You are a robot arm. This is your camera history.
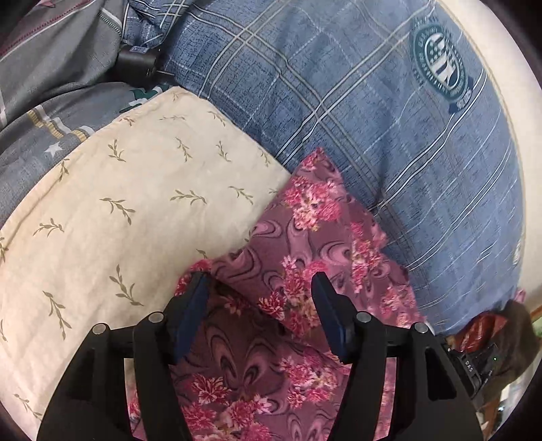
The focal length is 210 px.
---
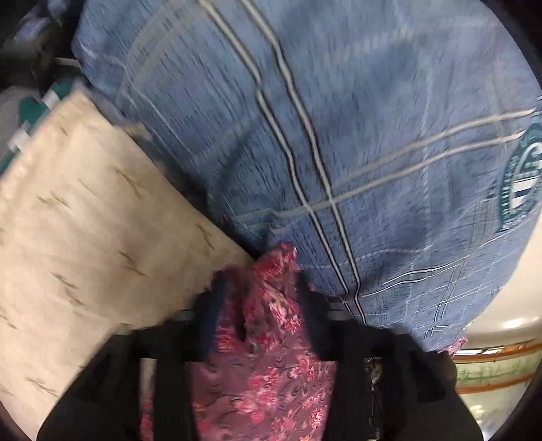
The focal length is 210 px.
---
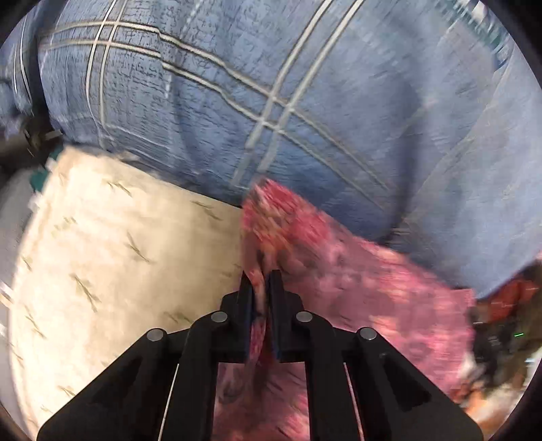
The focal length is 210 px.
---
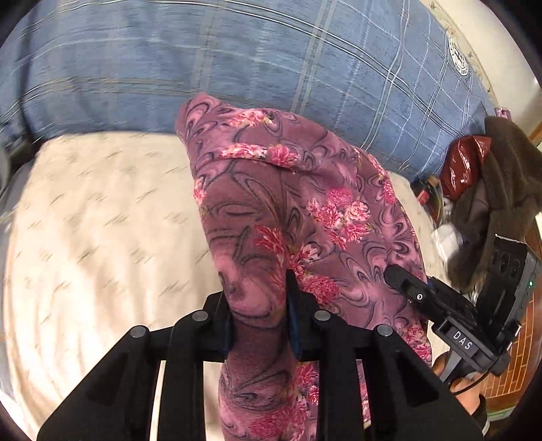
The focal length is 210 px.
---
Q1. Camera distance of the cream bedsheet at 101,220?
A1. 21.5 cm

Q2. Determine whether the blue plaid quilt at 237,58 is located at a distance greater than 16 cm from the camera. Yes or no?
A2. yes

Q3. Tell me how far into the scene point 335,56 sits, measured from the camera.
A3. 25.8 cm

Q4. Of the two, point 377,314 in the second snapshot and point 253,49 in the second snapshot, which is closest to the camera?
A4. point 253,49 in the second snapshot

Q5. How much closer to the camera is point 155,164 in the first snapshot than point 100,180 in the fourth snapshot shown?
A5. 9.3 cm

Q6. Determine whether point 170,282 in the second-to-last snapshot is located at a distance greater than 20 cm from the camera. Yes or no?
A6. no

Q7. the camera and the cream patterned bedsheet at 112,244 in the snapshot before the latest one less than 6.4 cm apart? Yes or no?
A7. no

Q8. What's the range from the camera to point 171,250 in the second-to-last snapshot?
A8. 11.7 cm

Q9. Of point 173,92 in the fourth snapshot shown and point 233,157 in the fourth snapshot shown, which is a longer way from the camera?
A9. point 173,92 in the fourth snapshot shown

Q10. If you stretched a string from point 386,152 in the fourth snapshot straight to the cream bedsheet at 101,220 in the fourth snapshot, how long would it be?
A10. 55.7 cm

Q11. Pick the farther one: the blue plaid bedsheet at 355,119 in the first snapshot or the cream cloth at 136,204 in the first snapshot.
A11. the blue plaid bedsheet

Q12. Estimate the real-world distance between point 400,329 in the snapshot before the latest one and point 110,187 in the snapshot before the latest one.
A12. 26.2 cm

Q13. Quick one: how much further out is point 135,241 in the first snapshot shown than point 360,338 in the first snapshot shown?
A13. 4.7 cm

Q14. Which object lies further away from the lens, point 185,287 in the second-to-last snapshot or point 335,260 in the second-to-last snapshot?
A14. point 335,260 in the second-to-last snapshot

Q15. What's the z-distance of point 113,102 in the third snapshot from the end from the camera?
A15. 9.6 cm

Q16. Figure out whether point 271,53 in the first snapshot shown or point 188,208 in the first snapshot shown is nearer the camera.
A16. point 188,208 in the first snapshot shown

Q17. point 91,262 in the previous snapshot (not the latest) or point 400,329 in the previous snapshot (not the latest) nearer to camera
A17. point 91,262 in the previous snapshot (not the latest)

